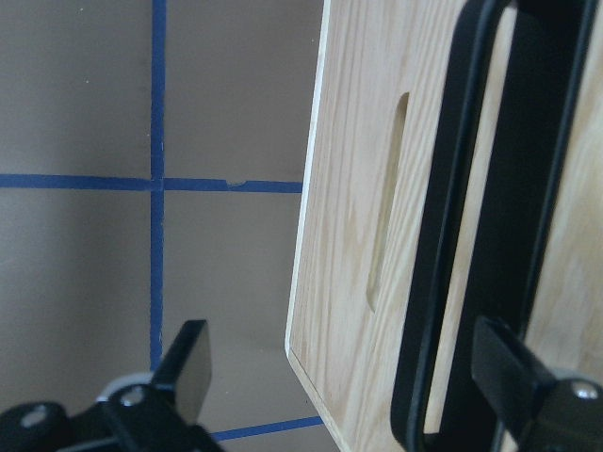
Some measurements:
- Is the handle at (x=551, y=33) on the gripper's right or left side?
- Right.
